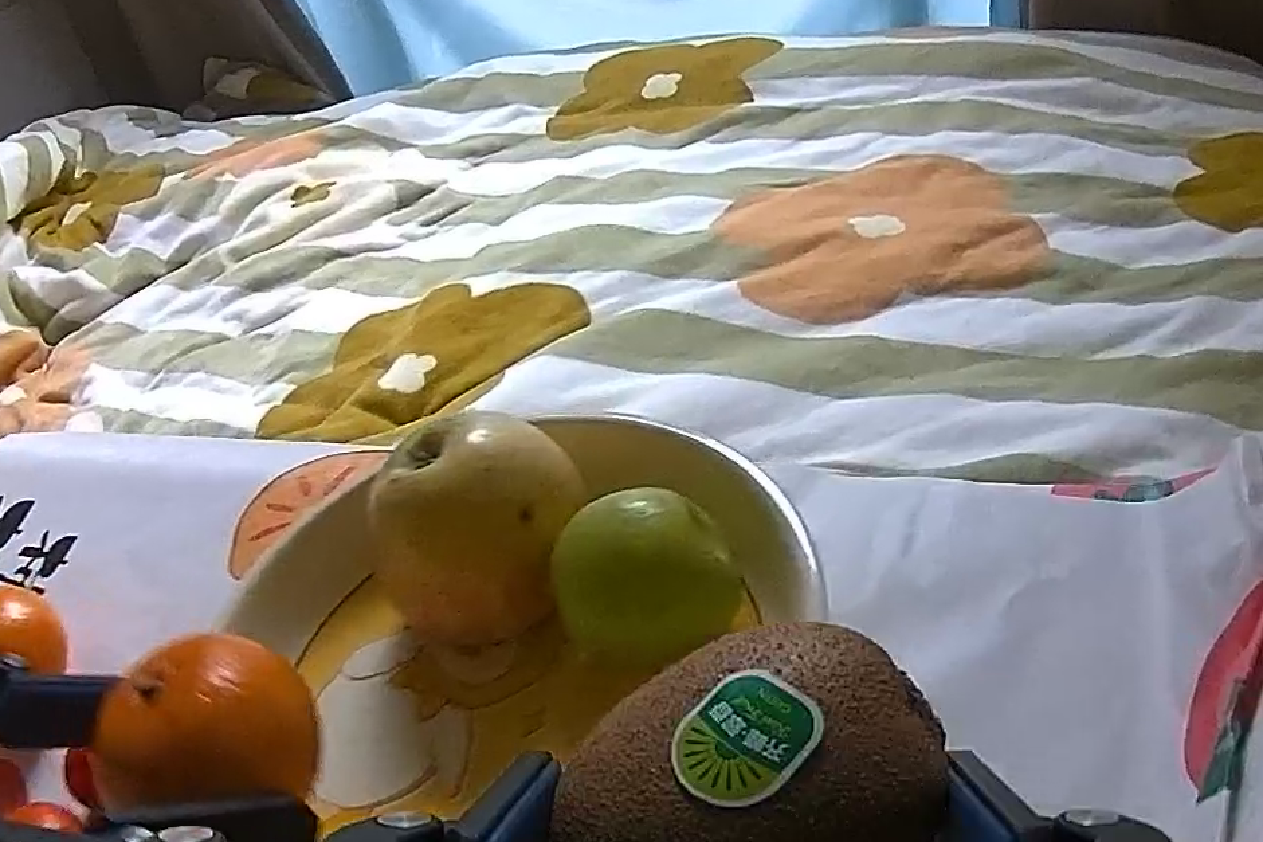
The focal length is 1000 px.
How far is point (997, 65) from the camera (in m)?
1.025
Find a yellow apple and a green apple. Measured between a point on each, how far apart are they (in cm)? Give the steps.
Yellow apple: pixel (475, 500), depth ≈ 28.7 cm
Green apple: pixel (647, 578), depth ≈ 27.3 cm
Offset in the image plane ≈ 5.7 cm
Depth offset = 28.7 − 27.3 = 1.4 cm
Distance = √(offset in the image plane² + depth offset²) = √(5.7² + 1.4²) = 5.9 cm
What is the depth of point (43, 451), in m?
0.483
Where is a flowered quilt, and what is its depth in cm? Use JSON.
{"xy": [1073, 263], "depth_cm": 75.9}
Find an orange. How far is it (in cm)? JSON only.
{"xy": [207, 717], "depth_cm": 19.1}
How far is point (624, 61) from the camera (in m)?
1.202
